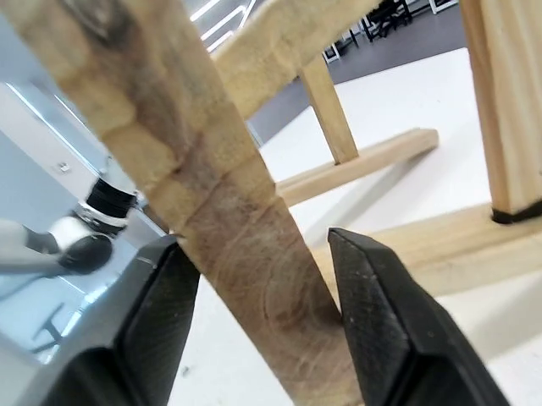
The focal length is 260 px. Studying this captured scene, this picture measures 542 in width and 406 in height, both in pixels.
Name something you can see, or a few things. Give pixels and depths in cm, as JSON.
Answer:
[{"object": "leg", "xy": [229, 236], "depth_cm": 7.7}, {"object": "crossbar", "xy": [365, 166], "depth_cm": 26.8}]

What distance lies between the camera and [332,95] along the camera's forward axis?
0.265m

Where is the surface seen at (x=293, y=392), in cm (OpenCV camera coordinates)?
(0.9, 6.6, 9.7)

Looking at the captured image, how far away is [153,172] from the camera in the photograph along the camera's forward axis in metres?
0.067

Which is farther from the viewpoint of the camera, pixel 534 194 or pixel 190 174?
pixel 534 194

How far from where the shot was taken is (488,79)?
0.344 ft

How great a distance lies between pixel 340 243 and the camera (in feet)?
0.310

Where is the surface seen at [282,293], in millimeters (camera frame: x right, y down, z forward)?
(4, 26, 86)

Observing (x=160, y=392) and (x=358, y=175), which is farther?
(x=358, y=175)

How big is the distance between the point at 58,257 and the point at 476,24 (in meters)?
0.457

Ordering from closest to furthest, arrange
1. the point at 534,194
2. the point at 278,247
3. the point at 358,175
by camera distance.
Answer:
the point at 278,247 → the point at 534,194 → the point at 358,175

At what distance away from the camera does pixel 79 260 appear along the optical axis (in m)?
0.350

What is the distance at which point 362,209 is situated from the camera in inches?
11.32

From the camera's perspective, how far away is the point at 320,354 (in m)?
0.095

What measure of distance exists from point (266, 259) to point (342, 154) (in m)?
0.226

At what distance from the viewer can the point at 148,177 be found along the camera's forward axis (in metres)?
0.067

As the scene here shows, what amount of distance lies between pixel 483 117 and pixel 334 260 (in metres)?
0.094

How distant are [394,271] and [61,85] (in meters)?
0.092
